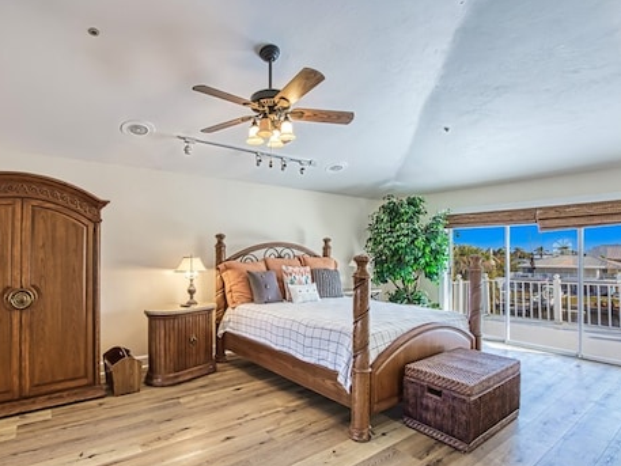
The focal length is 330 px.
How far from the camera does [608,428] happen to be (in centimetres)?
285

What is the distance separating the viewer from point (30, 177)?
102 inches

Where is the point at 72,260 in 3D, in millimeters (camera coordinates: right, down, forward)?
(-2220, 254, 2803)

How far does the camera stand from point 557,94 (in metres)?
3.42

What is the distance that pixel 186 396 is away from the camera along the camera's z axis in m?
3.03

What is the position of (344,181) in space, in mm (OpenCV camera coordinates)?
(486, -815, 5538)

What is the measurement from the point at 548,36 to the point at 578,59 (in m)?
0.41

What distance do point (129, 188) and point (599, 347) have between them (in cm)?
657

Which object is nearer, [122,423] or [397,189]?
[122,423]

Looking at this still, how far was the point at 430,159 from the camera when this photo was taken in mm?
4904

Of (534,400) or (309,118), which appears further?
(534,400)

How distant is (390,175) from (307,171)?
141cm

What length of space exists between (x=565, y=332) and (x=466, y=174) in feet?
9.65

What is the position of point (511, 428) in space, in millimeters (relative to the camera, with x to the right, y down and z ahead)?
(1555, 1559, 2763)

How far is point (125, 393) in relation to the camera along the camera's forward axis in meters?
2.98

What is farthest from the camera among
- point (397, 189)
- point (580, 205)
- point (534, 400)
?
point (397, 189)

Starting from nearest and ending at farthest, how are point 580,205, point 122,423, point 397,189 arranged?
point 122,423 → point 580,205 → point 397,189

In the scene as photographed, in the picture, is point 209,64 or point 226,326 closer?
point 209,64

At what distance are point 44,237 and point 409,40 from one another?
348 cm

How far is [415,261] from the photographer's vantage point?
17.6 ft

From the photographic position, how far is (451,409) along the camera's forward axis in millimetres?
2478

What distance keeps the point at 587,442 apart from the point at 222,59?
3.92 meters

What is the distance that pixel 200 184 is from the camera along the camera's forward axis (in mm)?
4380
